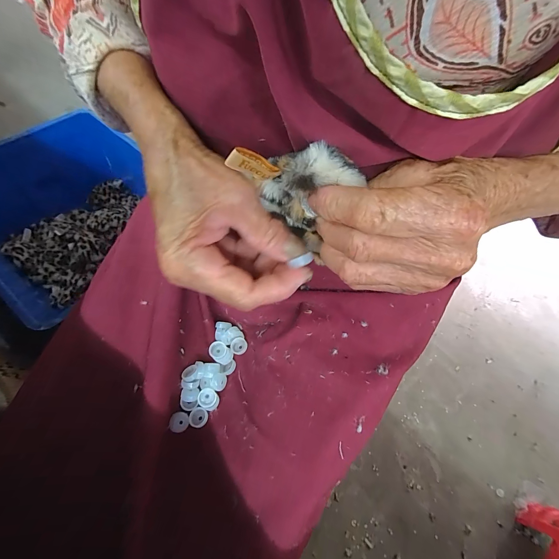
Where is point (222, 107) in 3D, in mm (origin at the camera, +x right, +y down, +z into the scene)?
(-36, -108, 180)

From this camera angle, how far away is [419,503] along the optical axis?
2.406 ft

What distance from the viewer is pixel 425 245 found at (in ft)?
0.458

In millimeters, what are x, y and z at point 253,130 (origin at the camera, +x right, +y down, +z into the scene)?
(-17, -98, 188)

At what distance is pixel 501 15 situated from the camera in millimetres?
110

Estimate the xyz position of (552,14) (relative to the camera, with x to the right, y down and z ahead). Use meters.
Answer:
(0.101, -0.098, 0.106)

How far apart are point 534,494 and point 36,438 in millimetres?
1108

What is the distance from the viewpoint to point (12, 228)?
34.02 inches

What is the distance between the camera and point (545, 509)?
0.731 metres

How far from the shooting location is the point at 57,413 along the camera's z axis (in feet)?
0.780

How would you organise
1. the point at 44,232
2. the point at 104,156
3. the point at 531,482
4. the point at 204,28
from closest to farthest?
the point at 204,28
the point at 531,482
the point at 44,232
the point at 104,156

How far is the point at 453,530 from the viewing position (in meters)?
0.712

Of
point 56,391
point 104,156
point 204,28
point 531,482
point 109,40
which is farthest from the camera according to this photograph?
point 104,156

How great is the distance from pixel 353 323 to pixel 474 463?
86.9cm

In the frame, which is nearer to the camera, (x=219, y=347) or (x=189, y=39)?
(x=189, y=39)

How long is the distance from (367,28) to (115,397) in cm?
29.3

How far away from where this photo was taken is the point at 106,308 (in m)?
0.269

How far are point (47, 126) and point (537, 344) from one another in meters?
1.739

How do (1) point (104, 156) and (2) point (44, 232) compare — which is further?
(1) point (104, 156)

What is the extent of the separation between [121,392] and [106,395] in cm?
1.2

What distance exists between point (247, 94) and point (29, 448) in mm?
301

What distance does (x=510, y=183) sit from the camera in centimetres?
17.5
